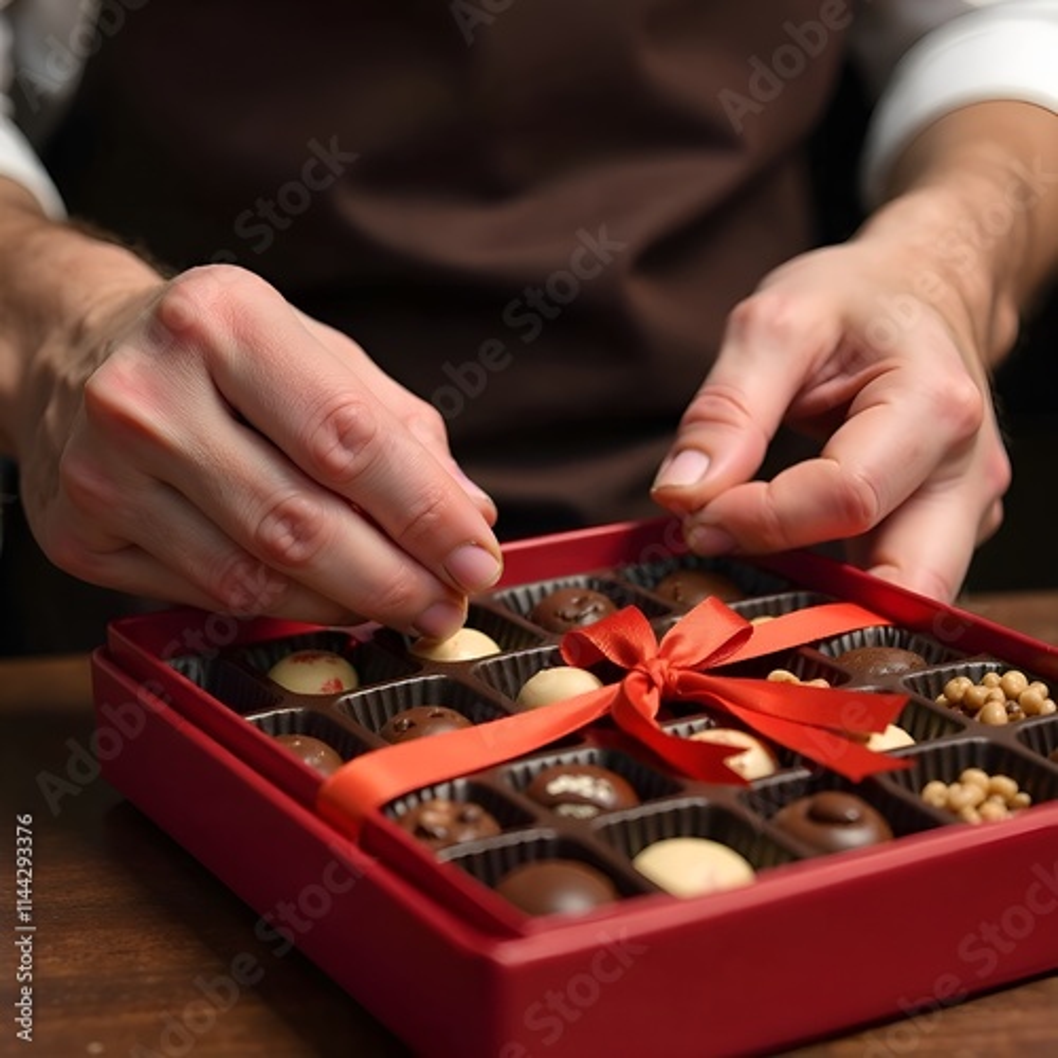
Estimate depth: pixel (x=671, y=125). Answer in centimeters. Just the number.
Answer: 100.3
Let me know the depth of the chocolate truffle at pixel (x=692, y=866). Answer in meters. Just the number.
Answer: 0.685
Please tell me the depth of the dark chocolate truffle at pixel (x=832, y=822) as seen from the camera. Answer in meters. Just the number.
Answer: 0.698
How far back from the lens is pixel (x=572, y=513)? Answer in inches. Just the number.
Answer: 39.4
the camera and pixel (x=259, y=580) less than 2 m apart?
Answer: yep
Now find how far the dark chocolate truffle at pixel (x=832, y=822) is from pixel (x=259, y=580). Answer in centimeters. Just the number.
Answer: 20.3
